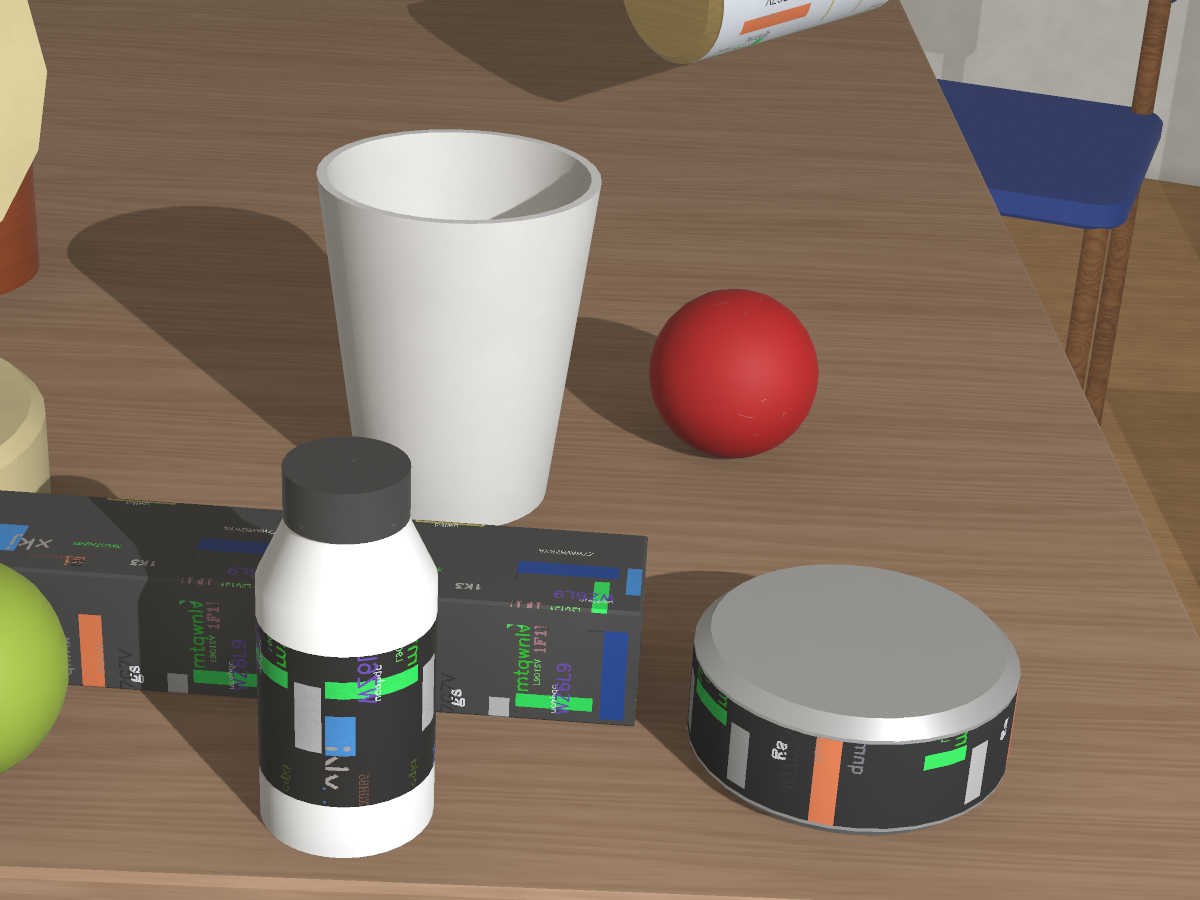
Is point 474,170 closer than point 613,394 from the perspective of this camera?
Yes

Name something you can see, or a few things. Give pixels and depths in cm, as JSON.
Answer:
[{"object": "bottle", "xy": [346, 654], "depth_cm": 50.3}, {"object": "ball", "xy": [733, 373], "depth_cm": 70.1}]

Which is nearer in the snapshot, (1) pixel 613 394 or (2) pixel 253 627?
(2) pixel 253 627

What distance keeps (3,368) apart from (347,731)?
0.779 feet

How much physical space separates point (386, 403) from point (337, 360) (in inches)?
5.34

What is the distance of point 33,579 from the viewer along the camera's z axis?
0.576 m

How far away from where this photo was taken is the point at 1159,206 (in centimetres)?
385.7

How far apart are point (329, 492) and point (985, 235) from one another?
20.35 inches

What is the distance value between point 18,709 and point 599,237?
44.4 cm

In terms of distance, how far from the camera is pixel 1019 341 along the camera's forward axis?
84.0 centimetres

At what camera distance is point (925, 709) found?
0.537 meters

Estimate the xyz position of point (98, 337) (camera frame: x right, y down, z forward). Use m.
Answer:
(-0.185, -0.041, 0.801)

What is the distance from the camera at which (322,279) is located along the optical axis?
0.862m

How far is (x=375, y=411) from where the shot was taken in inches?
26.26

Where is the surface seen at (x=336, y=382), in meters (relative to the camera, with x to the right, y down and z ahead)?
(-0.094, -0.024, 0.776)

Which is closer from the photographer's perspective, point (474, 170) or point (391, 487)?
point (391, 487)

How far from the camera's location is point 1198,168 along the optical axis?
12.978 ft

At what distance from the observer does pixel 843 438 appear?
2.476ft
